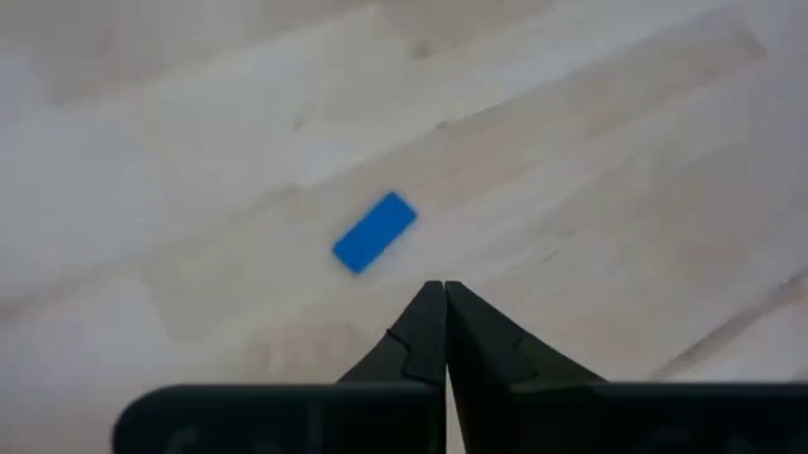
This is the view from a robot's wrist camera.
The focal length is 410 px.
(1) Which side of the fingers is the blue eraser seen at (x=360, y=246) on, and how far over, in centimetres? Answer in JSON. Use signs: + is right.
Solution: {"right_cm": -3.6}
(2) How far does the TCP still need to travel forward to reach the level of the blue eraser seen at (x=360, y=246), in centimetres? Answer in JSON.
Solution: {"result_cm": 11.1}
